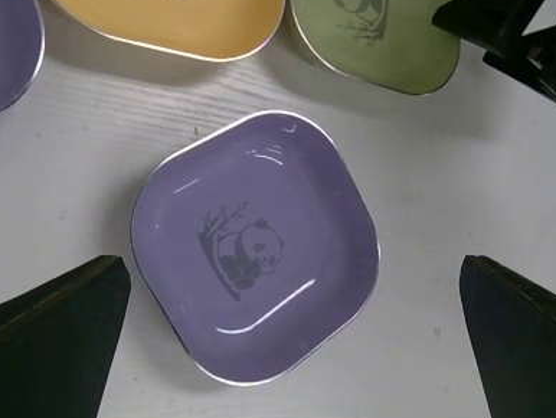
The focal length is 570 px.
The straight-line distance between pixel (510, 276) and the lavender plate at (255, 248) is 24.5 centimeters.
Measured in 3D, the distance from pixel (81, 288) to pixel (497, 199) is 40.2 centimeters.
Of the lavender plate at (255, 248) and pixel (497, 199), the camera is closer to the lavender plate at (255, 248).
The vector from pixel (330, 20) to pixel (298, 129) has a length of 9.7 centimeters.
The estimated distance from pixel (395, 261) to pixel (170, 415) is 18.5 centimeters.
